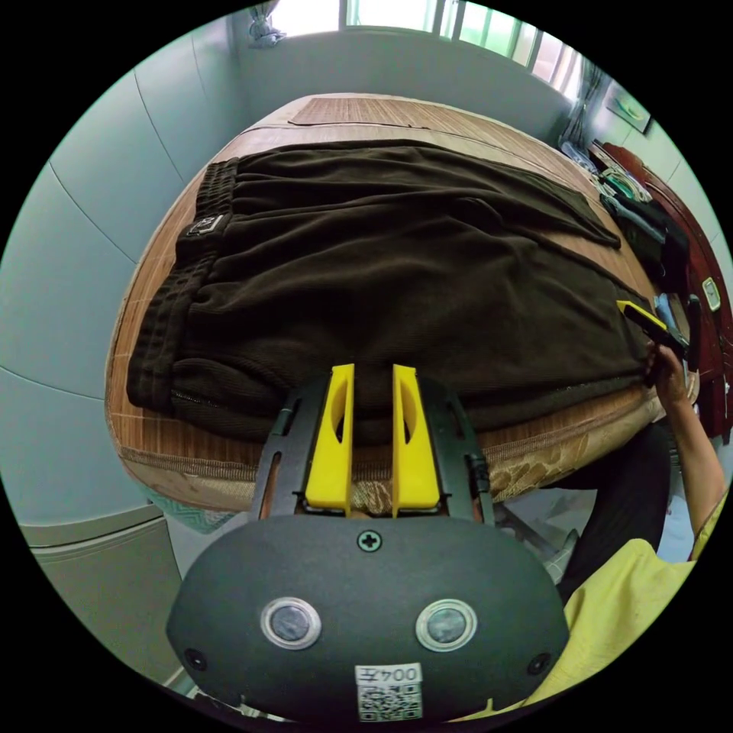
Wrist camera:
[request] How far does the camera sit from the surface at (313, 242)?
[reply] 18 centimetres from the camera.
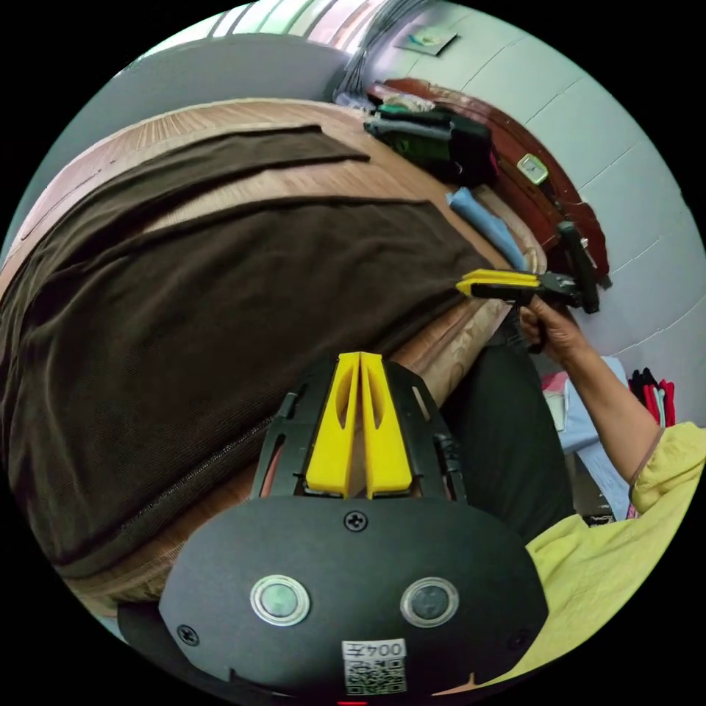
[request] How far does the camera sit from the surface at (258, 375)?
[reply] 11 centimetres from the camera.
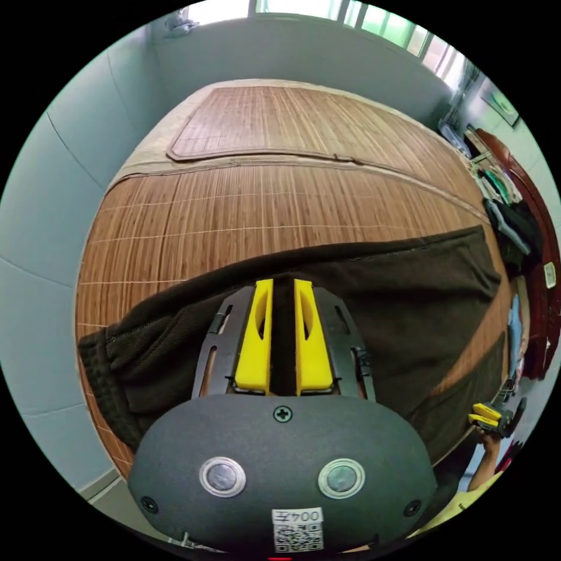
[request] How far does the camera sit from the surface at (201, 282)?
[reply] 16 centimetres from the camera.
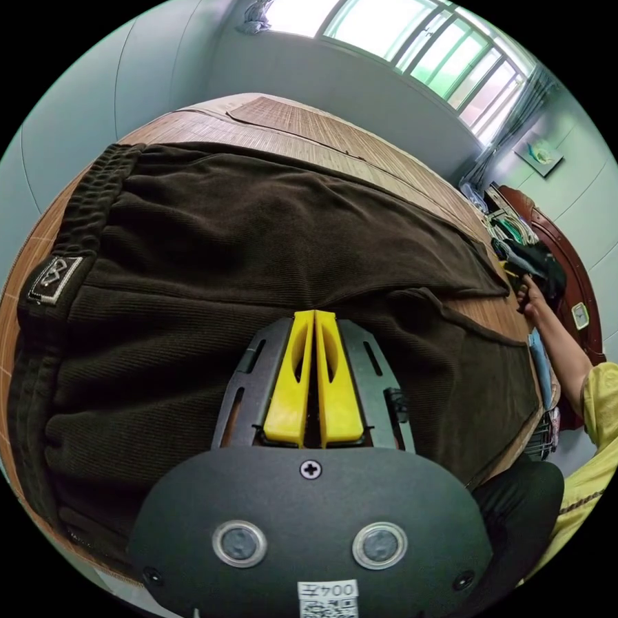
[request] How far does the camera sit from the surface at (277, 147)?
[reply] 30 centimetres from the camera.
